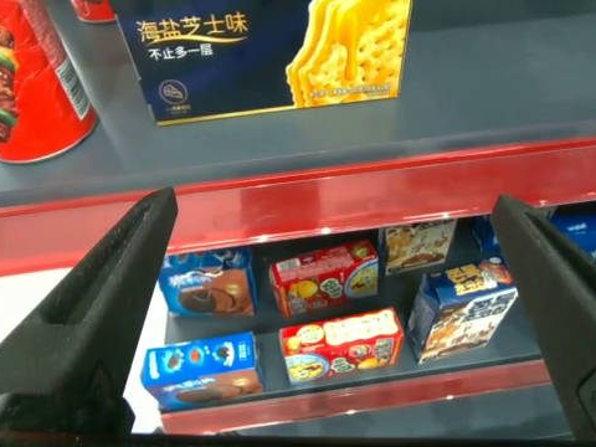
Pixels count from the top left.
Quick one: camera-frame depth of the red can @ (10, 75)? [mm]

200 millimeters.

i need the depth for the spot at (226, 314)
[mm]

Maybe 571 millimeters.

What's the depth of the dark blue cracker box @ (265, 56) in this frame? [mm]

Approximately 224 millimeters.

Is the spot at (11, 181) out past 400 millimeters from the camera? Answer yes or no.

no

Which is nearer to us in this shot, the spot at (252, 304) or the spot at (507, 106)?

That would be the spot at (507, 106).

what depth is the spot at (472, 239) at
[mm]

The spot at (472, 239) sits about 629 millimeters away.

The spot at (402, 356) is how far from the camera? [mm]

The spot at (402, 356) sits about 517 millimeters away.

